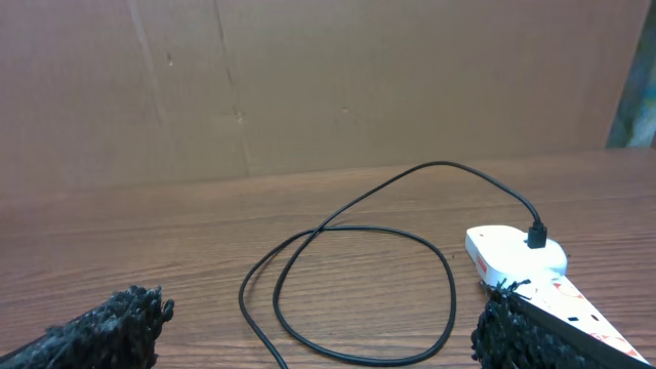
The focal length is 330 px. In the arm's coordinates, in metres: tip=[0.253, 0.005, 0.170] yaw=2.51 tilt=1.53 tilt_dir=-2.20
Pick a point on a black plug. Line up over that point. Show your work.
Black plug: at (536, 241)
Where the gripper would land: below the picture
Offset right in the picture ≈ 0.175 m
Offset up in the picture ≈ 0.171 m
Picture right, in the arm's axes = (cos(yaw), sin(yaw)) = (cos(2.51), sin(2.51)) = (-0.807, 0.590)
Picture up, in the arm's axes = (-sin(yaw), cos(yaw)) = (-0.590, -0.807)
Move = offset right × picture right + offset up × picture up = 0.175 × (-0.807, 0.590) + 0.171 × (-0.590, -0.807) = (-0.242, -0.035) m
Goal = tip + move = (0.253, 0.005) + (-0.242, -0.035) = (0.011, -0.030) m
Length of the move = √((-0.242)² + (-0.035)²) = 0.245 m
Lined up before the move (within 0.02 m)? 0.245 ≥ 0.02, so no
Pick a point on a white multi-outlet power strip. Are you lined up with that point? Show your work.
White multi-outlet power strip: at (508, 262)
Where the gripper would land: below the picture
Offset right in the picture ≈ 0.147 m
Offset up in the picture ≈ 0.160 m
Picture right, in the arm's axes = (cos(yaw), sin(yaw)) = (cos(2.51), sin(2.51)) = (-0.807, 0.590)
Picture up, in the arm's axes = (-sin(yaw), cos(yaw)) = (-0.590, -0.807)
Move = offset right × picture right + offset up × picture up = 0.147 × (-0.807, 0.590) + 0.160 × (-0.590, -0.807) = (-0.213, -0.042) m
Goal = tip + move = (0.253, 0.005) + (-0.213, -0.042) = (0.040, -0.037) m
Length of the move = √((-0.213)² + (-0.042)²) = 0.217 m
Lined up (within 0.02 m)? 0.217 ≥ 0.02, so no
